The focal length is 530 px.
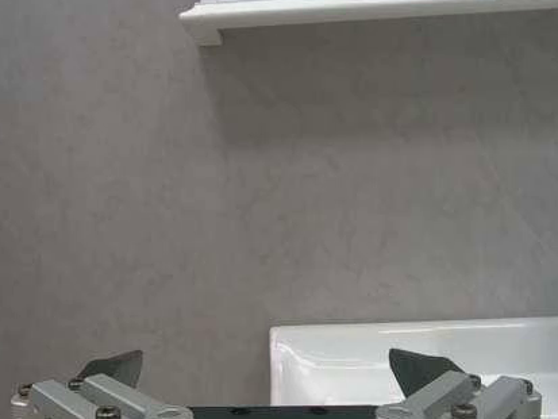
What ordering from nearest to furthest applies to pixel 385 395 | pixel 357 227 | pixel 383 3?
pixel 383 3 → pixel 385 395 → pixel 357 227

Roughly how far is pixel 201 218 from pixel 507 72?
1.365 feet

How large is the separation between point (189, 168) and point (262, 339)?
24.9 cm

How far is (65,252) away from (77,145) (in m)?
0.144

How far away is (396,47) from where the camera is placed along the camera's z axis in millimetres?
667

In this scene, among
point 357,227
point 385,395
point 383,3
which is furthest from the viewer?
point 357,227

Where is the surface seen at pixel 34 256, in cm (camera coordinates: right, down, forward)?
(-33.1, 6.3, 69.6)

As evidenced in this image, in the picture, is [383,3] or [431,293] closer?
[383,3]

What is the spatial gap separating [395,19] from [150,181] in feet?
1.183

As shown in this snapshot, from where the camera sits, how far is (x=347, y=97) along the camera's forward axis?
2.211ft

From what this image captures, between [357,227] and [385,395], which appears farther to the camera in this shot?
[357,227]

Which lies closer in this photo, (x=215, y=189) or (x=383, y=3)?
(x=383, y=3)

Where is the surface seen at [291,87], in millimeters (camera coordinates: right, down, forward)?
(14, -151, 671)

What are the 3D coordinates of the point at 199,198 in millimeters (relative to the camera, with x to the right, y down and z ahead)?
(-104, -15, 688)

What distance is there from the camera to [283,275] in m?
0.702

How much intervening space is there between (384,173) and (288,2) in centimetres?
24.9

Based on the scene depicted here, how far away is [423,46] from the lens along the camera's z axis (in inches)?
26.29

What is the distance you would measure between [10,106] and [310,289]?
458 millimetres

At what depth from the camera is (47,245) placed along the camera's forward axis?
69.4cm

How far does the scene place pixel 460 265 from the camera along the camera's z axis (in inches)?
27.69

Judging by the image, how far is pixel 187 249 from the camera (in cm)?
69.6

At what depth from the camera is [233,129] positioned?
677 mm

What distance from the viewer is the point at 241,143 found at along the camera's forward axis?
680 millimetres
